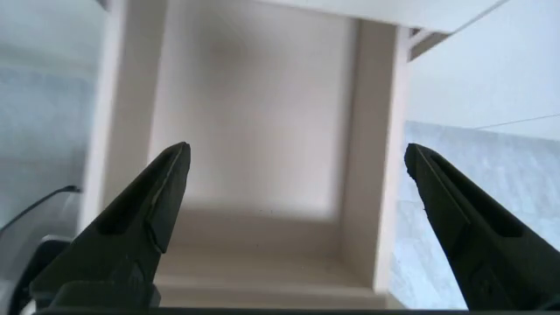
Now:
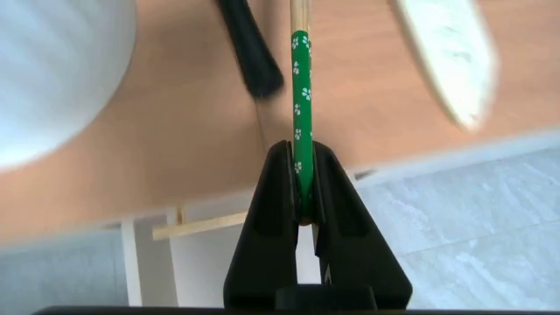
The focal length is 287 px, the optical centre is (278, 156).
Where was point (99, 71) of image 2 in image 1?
out of view
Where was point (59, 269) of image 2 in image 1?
[15, 97]
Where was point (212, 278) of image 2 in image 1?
[194, 130]
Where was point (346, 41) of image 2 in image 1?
out of view
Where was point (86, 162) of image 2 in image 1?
out of view
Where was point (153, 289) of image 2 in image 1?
[126, 102]
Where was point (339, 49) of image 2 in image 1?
out of view
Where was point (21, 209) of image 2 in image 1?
out of view
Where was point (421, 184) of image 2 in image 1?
[427, 137]
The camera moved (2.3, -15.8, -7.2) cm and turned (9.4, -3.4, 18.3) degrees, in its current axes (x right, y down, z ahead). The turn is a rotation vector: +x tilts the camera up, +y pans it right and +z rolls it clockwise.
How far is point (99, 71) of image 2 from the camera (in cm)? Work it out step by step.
In image 1: out of view, so can't triangulate
Estimated depth ≈ 15.2 cm
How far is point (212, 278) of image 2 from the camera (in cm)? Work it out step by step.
In image 1: (194, 130)
Lens distortion: small
Corrected for the turn = (194, 130) rotated by (-9.4, 3.4, -18.3) degrees = (215, 201)
Shift in y = 201 - 278 = -77 px
Pixels from centre = 201 - 156 = 45 px
Depth = (focal length × move down - pixels from centre × move ahead) / shift = (287 × (-15.8) - 45 × (-7.2)) / (-77) = (-4534.6 - (-324)) / (-77) = -4210.6 / (-77) = 54.7 cm
